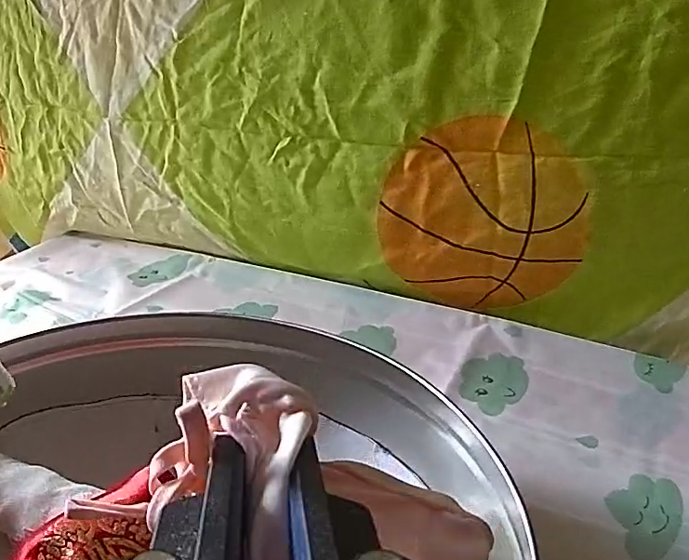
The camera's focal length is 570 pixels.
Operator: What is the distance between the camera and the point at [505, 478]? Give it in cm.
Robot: Roughly 17.2 centimetres from the viewpoint.
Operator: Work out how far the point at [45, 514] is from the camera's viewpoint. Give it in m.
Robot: It's 0.186 metres away.
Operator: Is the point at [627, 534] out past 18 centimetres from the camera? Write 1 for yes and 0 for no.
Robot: 1
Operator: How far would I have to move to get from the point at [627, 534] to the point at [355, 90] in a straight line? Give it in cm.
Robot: 30.5 centimetres
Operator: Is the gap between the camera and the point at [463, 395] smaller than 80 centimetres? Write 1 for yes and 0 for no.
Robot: 1
